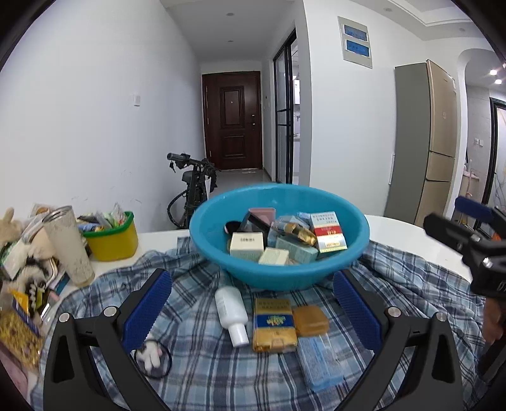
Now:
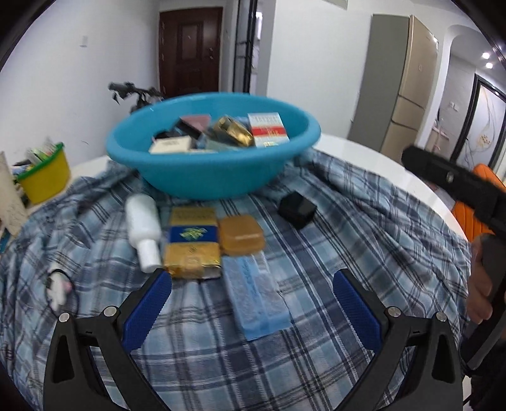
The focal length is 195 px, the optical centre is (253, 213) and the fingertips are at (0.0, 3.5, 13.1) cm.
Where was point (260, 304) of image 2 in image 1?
[325, 369]
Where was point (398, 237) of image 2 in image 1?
[426, 310]
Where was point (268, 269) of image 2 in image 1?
[330, 345]
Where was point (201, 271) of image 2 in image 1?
[283, 348]
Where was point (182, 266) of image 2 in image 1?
[270, 345]
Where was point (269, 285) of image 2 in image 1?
[331, 356]
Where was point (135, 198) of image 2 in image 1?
[225, 290]
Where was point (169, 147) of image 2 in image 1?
[246, 243]
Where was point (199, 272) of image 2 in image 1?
[281, 349]
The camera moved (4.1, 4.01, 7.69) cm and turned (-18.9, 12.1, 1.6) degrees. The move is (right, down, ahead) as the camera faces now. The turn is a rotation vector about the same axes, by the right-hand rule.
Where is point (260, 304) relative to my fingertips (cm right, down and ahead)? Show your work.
In image 1: (325, 369)
Lens distortion: too large to triangulate
Depth by eye ~ 14.5 cm
Right of the camera ~ 0.6 cm
Down from the camera ~ 7.4 cm
Offset = (right, down, depth) - fingertips = (0.6, 7.4, 14.5) - (0.0, 3.5, 13.1) = (0.6, 3.9, 1.4) cm
Between the fingers? no
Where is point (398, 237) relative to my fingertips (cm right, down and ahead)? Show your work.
In image 1: (426, 310)
Lens distortion: too large to triangulate
Depth by eye ~ 21.1 cm
Right of the camera ~ 19.9 cm
Down from the camera ~ 3.3 cm
Offset = (right, down, depth) - fingertips = (19.9, 3.3, 21.1) - (0.0, 3.5, 13.1) = (19.9, -0.2, 8.0) cm
Between the fingers? no
